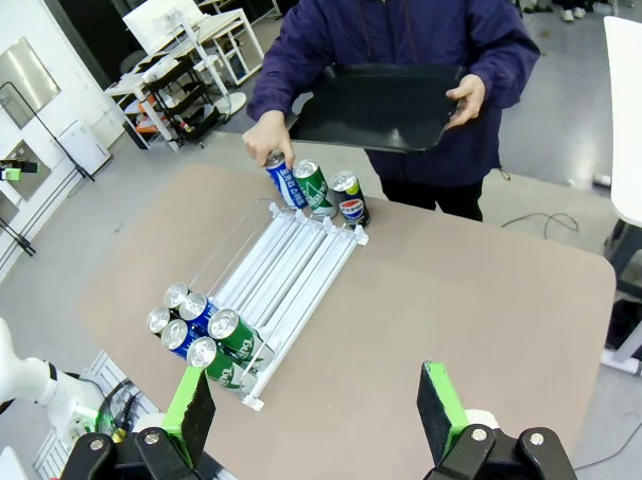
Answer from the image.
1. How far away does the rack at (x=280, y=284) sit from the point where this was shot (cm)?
73.6 cm
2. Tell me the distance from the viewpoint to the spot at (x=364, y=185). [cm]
209.1 cm
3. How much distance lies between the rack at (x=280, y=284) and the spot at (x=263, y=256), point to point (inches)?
3.5 in
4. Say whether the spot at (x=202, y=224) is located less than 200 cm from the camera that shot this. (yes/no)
yes
